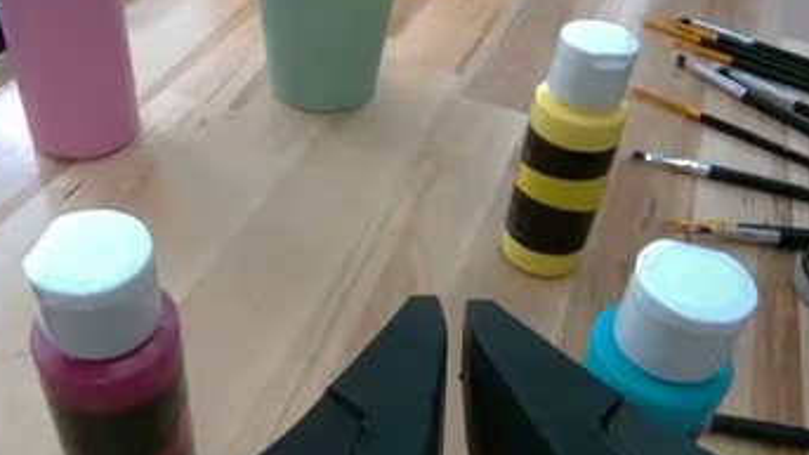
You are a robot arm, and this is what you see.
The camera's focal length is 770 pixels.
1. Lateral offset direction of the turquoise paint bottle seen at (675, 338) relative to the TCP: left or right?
right
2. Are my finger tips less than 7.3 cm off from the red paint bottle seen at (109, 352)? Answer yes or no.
no
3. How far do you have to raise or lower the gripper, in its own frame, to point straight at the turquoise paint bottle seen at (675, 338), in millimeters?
31 mm down
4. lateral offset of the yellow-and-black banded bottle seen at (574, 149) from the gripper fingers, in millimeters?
57 mm right
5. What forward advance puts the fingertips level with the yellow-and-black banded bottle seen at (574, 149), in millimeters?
about 170 mm
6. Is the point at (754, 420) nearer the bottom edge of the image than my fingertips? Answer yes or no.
yes
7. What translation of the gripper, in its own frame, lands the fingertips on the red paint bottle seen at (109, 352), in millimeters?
74 mm left, 35 mm down and 59 mm forward
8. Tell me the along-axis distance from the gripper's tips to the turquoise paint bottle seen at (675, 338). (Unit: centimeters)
about 5.9 cm
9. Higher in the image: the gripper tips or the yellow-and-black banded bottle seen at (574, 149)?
the yellow-and-black banded bottle seen at (574, 149)
